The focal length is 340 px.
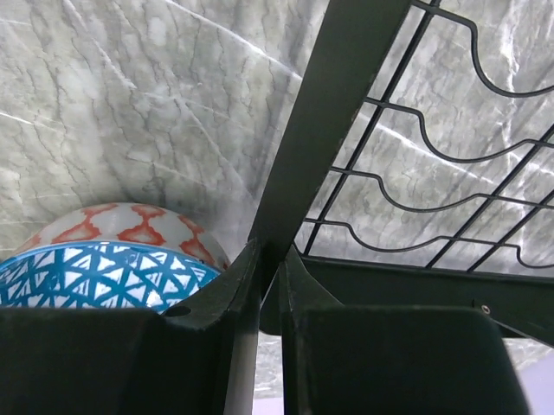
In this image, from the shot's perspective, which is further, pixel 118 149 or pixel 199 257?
pixel 118 149

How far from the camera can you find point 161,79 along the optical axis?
5.64 inches

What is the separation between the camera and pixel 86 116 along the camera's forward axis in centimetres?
15.0

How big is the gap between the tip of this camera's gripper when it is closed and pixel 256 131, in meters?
0.058

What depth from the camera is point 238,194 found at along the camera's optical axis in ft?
0.635

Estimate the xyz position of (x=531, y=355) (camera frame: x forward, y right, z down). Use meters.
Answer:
(0.471, 0.347, 0.210)

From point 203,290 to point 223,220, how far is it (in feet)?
0.390

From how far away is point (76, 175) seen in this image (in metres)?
0.171

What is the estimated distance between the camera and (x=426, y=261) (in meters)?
0.266

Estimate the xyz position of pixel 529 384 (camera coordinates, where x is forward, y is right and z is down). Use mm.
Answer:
(502, 366, 266)

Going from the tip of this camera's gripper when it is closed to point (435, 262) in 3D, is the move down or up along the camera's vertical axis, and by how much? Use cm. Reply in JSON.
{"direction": "down", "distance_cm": 2.6}

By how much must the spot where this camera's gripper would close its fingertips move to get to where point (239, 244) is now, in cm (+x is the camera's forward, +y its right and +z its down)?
(7.5, -2.4, 0.7)

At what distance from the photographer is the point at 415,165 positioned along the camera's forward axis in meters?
0.195

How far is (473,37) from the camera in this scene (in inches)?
5.81

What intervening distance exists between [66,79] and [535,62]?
21.0cm

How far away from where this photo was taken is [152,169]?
17.4cm

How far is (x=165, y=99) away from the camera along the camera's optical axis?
15.0 cm

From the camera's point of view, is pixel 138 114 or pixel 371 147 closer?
pixel 138 114

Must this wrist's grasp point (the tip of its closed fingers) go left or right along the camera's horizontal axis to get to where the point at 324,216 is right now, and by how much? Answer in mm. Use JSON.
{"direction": "right", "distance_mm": 31}

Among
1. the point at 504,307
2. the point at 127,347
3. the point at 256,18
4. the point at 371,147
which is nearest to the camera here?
the point at 127,347

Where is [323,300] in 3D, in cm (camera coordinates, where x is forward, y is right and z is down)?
(8.2, 1.0, 2.3)

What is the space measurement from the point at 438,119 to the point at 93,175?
179 mm

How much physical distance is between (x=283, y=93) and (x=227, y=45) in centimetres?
3.2

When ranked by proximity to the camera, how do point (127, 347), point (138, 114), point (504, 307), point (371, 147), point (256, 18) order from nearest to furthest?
1. point (127, 347)
2. point (256, 18)
3. point (138, 114)
4. point (371, 147)
5. point (504, 307)

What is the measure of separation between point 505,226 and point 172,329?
272 mm

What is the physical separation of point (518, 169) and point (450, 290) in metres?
0.096
